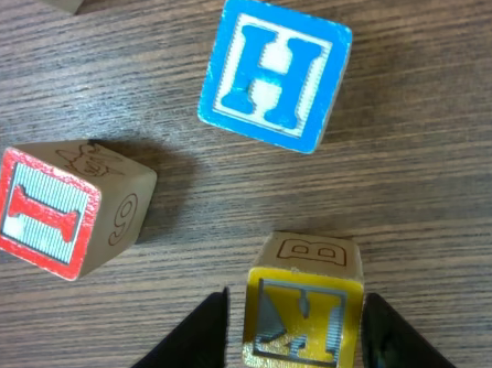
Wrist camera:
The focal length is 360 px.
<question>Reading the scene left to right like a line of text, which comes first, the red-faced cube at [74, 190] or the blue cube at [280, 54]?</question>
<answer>the red-faced cube</answer>
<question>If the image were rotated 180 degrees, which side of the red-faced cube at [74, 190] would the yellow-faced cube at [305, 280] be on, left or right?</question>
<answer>left</answer>
